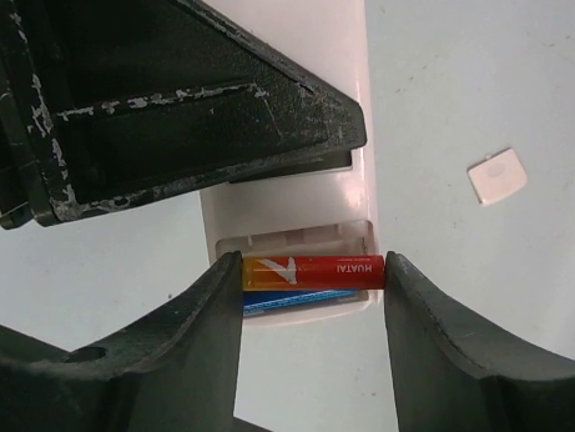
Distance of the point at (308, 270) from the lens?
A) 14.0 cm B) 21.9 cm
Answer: A)
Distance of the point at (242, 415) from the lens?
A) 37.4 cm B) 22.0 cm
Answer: A)
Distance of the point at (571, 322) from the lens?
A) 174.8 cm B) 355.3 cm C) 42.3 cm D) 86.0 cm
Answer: C)
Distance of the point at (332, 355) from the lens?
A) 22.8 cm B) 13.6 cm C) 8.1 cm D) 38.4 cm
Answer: D)
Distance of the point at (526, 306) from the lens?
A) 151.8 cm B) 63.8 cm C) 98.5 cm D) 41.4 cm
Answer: D)
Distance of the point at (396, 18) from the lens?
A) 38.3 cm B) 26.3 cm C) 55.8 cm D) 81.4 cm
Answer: A)
